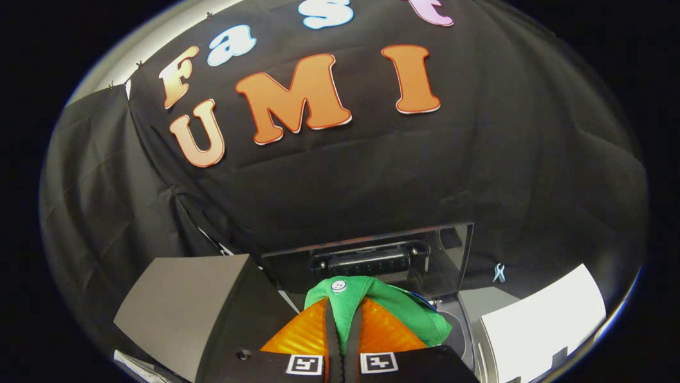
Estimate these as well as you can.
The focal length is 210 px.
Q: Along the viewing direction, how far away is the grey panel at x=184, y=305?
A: roughly 24 centimetres
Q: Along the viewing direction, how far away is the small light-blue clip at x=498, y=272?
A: roughly 87 centimetres
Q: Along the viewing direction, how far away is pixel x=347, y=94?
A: roughly 67 centimetres
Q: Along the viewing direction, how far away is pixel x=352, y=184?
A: roughly 83 centimetres
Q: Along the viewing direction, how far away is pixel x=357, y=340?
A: roughly 7 centimetres
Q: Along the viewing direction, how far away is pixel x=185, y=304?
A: roughly 24 centimetres
